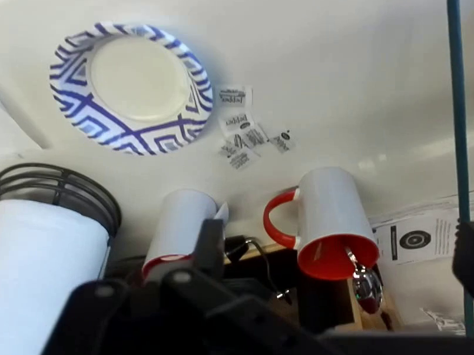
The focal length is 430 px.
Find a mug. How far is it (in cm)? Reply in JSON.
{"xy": [333, 222], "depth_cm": 46.0}
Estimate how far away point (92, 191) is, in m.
0.533
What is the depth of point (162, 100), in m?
0.451
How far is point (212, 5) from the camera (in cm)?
38.5
